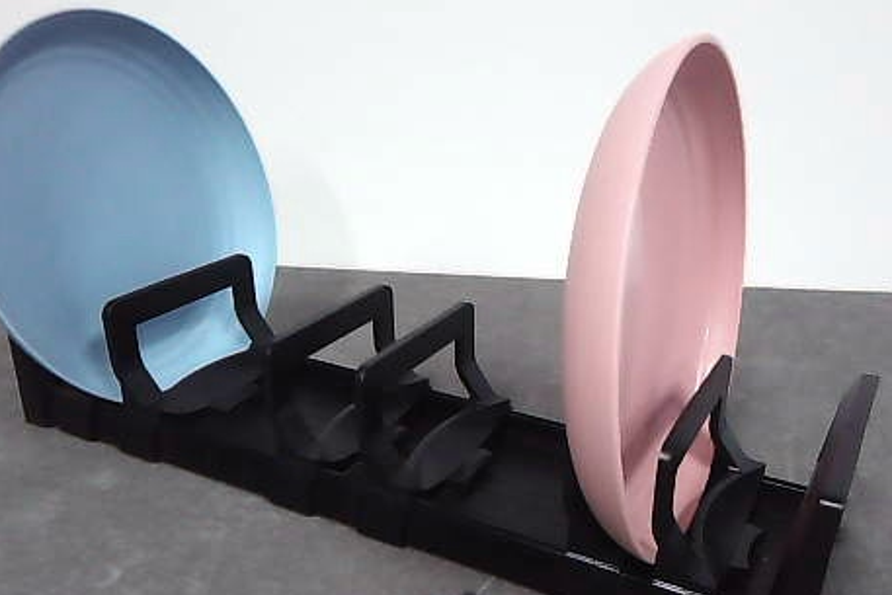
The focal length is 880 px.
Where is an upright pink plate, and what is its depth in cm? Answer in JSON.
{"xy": [654, 289], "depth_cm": 38.6}
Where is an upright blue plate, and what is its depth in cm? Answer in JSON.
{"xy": [108, 201], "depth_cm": 47.6}
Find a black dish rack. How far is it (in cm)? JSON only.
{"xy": [449, 478], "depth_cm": 41.8}
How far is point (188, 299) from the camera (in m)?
0.473
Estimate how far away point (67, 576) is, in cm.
36.3
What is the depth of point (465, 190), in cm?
70.5
